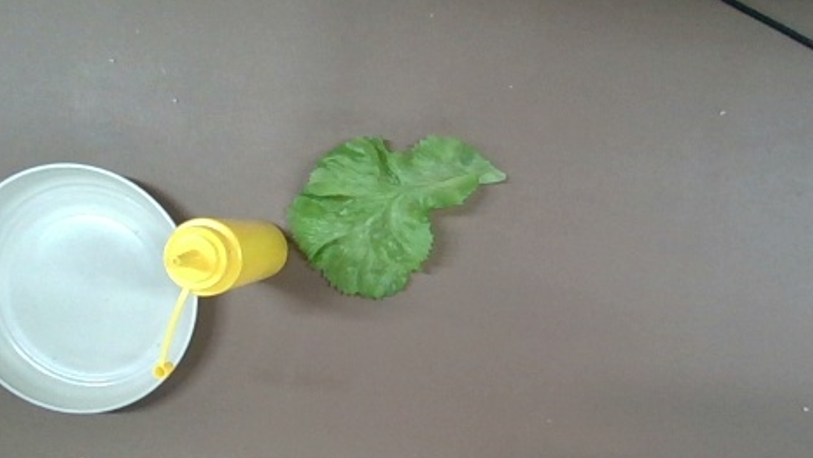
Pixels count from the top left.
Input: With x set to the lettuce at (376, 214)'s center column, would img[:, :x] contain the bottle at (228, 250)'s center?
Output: yes
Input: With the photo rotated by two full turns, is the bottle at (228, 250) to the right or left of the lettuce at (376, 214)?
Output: left
